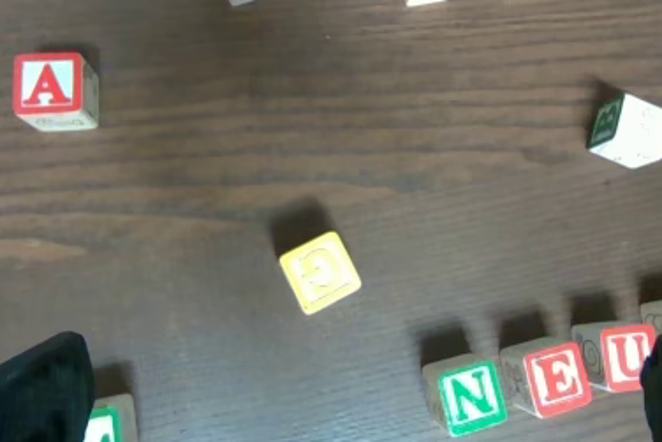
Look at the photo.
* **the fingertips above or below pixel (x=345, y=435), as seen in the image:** above
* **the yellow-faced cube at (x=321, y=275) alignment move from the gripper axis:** left 1.9 centimeters, then down 9.4 centimeters
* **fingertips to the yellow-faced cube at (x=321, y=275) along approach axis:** 14.9 centimeters
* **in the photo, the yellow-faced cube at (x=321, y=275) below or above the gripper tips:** above
